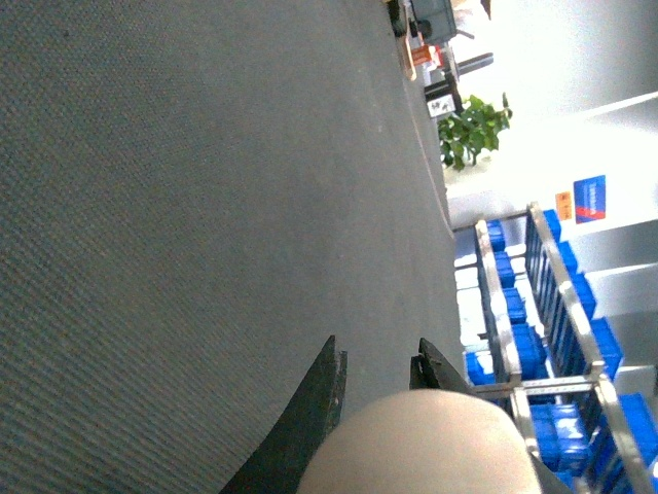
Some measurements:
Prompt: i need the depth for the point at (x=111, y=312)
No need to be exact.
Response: Approx. 132 mm.

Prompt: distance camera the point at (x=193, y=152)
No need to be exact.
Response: Approx. 189 mm.

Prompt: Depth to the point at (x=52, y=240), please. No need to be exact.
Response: Approx. 120 mm.

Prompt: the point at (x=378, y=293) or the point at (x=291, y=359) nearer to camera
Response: The point at (x=291, y=359).

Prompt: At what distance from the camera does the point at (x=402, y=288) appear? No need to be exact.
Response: Approx. 551 mm.

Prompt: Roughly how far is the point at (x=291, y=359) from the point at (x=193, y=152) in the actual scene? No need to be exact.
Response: Approx. 123 mm.

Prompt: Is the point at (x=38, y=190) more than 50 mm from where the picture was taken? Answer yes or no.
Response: Yes.

